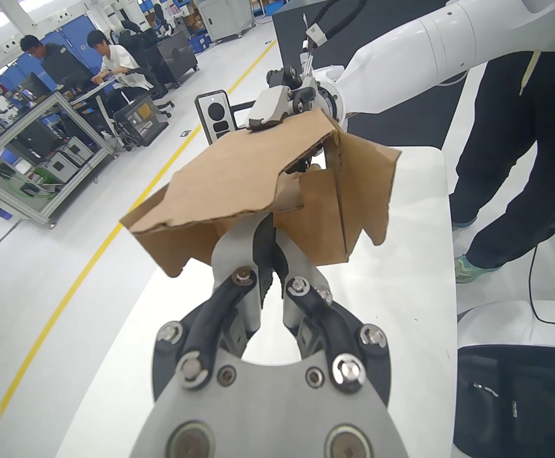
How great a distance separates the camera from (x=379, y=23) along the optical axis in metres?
0.671

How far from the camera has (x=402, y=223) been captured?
0.387 metres

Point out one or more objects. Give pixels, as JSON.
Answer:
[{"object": "carton", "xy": [234, 182]}]

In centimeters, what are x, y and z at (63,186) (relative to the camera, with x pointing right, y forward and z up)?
(-232.4, 217.8, 49.9)

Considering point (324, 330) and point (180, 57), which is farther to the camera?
point (180, 57)

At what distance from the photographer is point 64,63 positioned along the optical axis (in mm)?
1906

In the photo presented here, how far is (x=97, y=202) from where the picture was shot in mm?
2115

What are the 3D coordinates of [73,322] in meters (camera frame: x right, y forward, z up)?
(-1.382, 1.357, -0.640)

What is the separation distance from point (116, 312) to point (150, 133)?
2.223 meters

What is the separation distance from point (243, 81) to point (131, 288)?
2.910m

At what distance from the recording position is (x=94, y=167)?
2.630 meters

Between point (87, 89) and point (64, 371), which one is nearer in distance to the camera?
point (64, 371)

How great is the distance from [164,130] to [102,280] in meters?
2.053

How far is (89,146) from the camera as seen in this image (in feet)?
8.042

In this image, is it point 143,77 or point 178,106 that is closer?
point 143,77

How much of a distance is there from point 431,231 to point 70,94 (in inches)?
136.79

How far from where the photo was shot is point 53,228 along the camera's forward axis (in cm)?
212.8

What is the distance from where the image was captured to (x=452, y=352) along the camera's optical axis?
0.264m
